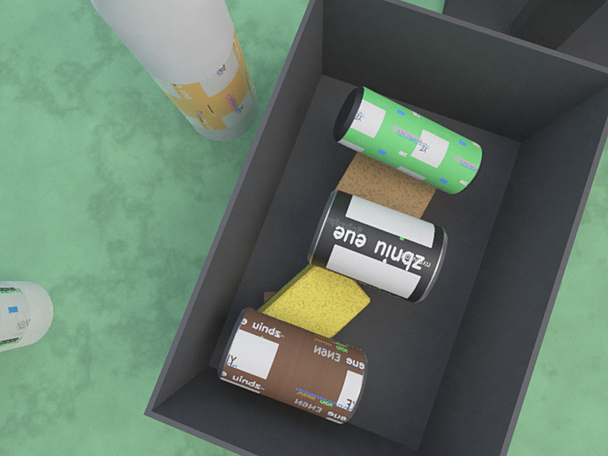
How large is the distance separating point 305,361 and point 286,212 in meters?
0.197

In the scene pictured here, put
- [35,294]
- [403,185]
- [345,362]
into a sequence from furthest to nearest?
[35,294], [403,185], [345,362]

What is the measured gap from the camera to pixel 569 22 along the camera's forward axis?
18.01 inches

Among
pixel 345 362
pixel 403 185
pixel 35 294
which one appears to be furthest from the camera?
pixel 35 294

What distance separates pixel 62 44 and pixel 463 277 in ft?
1.871

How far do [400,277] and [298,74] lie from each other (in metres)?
0.206

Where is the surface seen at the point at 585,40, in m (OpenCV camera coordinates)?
(0.335, -0.223, 0.510)

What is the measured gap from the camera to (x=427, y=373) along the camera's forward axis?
48.0 centimetres

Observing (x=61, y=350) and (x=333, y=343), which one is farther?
(x=61, y=350)

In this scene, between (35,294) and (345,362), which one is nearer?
(345,362)

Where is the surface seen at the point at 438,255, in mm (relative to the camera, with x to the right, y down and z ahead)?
(113, 23, 359)

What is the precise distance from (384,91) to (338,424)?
37.9 cm

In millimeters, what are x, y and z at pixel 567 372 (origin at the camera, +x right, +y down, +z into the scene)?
(293, 160, 478)

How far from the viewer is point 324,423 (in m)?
0.442

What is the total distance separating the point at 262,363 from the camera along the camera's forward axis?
0.356 m

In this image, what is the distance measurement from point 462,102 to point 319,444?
376mm

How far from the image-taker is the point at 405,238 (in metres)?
0.363

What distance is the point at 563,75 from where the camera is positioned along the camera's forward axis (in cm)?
36.3

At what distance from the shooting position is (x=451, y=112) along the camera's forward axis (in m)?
0.497

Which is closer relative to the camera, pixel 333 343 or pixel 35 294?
pixel 333 343

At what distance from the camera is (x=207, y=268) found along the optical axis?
33.4 cm

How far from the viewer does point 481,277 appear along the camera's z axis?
18.66 inches

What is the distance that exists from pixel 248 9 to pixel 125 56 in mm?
166
